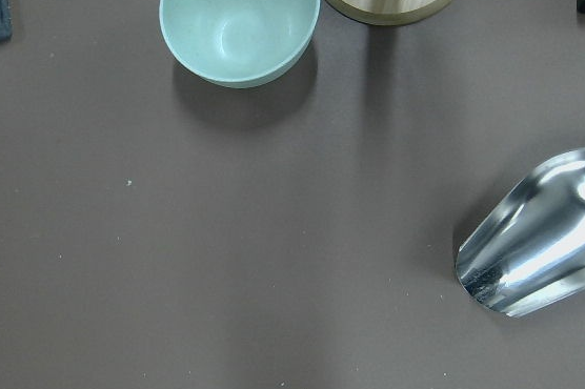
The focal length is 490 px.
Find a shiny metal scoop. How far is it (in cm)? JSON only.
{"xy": [540, 248], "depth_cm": 37.5}
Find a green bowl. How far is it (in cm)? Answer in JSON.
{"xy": [238, 31], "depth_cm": 44.8}
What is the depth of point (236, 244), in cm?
43.5
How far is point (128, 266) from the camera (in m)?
0.45
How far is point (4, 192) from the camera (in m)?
0.47
